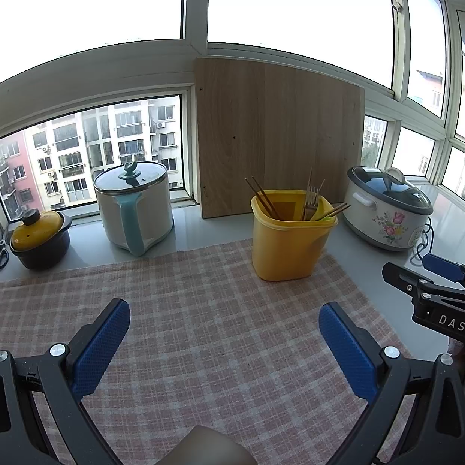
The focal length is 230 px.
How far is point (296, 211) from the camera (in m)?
0.452
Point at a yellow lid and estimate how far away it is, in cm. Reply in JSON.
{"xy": [41, 225], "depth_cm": 40.0}
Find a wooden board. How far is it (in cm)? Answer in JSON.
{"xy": [270, 122], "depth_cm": 53.2}
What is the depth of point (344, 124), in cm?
58.4
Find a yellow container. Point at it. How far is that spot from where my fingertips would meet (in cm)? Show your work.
Where the fingertips would meet: at (222, 297), depth ≈ 13.1 cm
Yellow container: at (287, 249), depth ≈ 37.1 cm
Ahead = object depth - fingertip depth = 37.1 - 13.1 = 24.0 cm
Right of the fingertips ≈ 10.7 cm
Down from the fingertips ≈ -1.4 cm
Straight-line distance = √(ahead² + right² + down²) = √(24.0² + 10.7² + (-1.4)²) = 26.3 cm
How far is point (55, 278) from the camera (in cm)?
40.1
